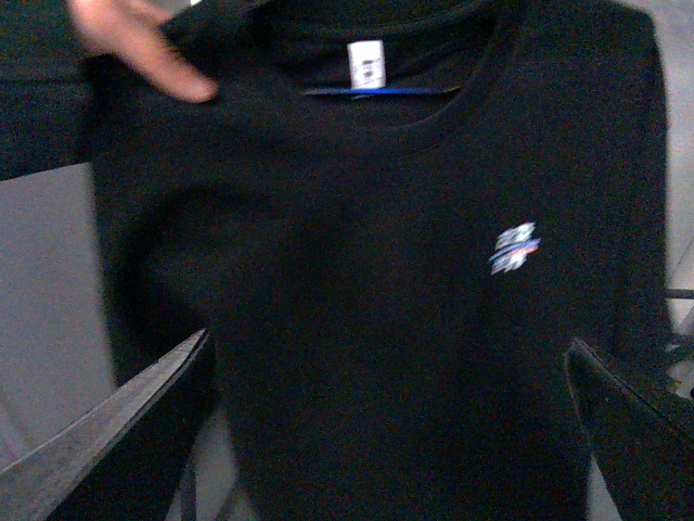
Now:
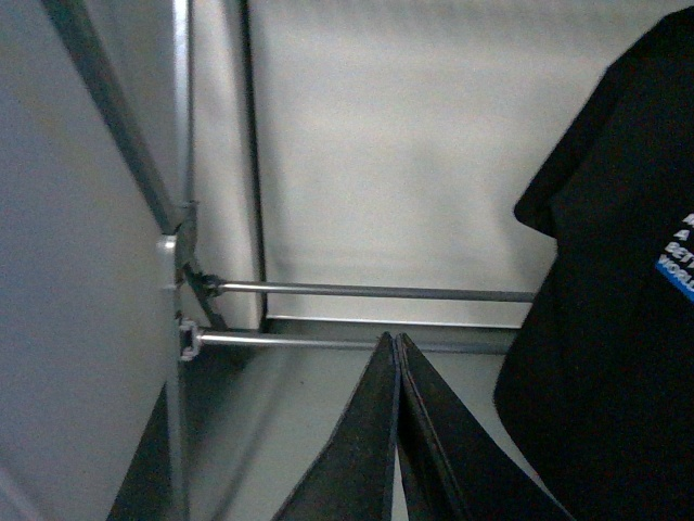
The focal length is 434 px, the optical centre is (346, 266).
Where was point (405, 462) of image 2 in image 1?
on the gripper
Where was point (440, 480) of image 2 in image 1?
on the gripper
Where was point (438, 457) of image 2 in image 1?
on the gripper
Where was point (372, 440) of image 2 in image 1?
on the gripper
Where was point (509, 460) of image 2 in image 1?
on the gripper
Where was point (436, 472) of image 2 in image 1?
on the gripper
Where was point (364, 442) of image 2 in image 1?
on the gripper
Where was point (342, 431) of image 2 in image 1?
on the gripper
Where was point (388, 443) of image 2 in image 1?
on the gripper
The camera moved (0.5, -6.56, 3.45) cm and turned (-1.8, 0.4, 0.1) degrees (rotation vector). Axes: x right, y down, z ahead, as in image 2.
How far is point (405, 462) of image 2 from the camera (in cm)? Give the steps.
Match in image 1: it moves with the camera, so can't triangulate
Depth by eye ≈ 8.5 cm
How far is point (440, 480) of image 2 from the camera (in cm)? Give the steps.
Match in image 1: it moves with the camera, so can't triangulate
Depth by eye ≈ 6.5 cm
